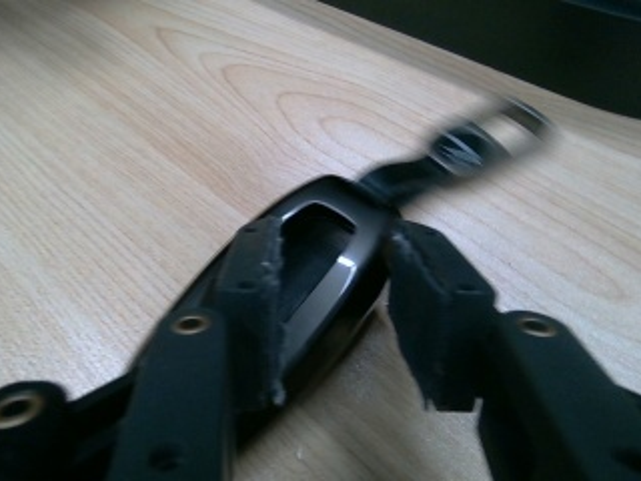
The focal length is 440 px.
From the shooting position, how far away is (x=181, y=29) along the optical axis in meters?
0.19

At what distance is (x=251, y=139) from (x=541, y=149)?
0.10 meters

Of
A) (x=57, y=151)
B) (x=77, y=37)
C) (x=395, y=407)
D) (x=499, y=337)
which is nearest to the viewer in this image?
(x=499, y=337)

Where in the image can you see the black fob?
(317, 271)

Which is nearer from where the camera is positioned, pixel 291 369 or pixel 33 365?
pixel 291 369

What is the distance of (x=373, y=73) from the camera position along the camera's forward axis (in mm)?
166

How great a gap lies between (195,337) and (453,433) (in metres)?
0.07

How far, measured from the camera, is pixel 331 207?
101 millimetres

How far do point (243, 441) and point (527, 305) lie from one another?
7.8 centimetres

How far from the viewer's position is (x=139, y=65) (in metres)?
0.18

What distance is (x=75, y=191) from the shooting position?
145 mm

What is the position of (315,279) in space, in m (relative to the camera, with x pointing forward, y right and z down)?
(0.094, -0.001, 0.008)

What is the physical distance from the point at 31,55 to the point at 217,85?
95mm

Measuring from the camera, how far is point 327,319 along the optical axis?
0.290 feet

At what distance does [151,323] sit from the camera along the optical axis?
118mm

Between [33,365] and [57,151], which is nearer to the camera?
[33,365]

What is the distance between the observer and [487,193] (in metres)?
0.13

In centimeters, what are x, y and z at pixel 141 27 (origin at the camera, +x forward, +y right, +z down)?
(19.3, -8.2, -9.7)
